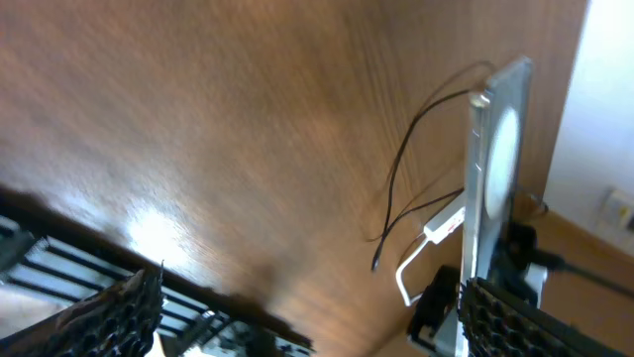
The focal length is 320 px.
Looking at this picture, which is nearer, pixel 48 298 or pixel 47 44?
pixel 47 44

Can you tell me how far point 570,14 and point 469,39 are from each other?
0.795 feet

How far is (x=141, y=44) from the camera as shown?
0.783ft

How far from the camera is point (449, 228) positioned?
0.65 m

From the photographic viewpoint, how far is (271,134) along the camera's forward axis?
34.2cm

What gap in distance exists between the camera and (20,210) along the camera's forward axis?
0.26 meters

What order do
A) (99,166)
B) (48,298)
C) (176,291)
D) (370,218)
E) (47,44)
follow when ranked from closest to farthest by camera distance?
(47,44), (99,166), (48,298), (176,291), (370,218)

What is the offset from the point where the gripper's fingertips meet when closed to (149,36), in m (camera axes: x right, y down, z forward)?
(-0.125, -0.141, 0.143)

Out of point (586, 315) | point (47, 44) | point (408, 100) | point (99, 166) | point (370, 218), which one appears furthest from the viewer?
point (586, 315)

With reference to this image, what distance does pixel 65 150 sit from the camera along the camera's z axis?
250 millimetres

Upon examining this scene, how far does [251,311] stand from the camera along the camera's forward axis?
496 millimetres

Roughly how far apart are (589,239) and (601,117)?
1.443 feet

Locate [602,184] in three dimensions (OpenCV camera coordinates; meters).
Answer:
(0.669, 0.014, 0.746)

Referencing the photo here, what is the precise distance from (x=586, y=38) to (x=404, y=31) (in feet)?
1.42

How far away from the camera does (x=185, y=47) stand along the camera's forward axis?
10.06 inches

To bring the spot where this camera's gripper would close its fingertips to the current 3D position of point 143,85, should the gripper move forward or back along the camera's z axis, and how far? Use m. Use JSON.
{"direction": "forward", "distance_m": 0.159}

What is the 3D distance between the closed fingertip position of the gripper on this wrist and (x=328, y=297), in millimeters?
535

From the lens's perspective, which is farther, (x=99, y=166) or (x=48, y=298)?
(x=48, y=298)

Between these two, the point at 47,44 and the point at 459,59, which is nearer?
the point at 47,44

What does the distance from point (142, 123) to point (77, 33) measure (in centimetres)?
7.6

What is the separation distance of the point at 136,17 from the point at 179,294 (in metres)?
0.30

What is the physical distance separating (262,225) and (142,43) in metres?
0.24

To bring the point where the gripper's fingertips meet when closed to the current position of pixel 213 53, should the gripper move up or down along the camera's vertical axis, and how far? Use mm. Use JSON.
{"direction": "up", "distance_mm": 139}

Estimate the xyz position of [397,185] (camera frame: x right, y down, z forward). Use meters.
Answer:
(0.128, 0.011, 0.516)

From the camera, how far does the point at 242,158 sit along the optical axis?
13.32 inches

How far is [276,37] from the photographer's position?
0.29 metres

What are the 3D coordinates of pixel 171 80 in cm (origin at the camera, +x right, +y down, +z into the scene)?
(-12.0, -8.1, 26.4)
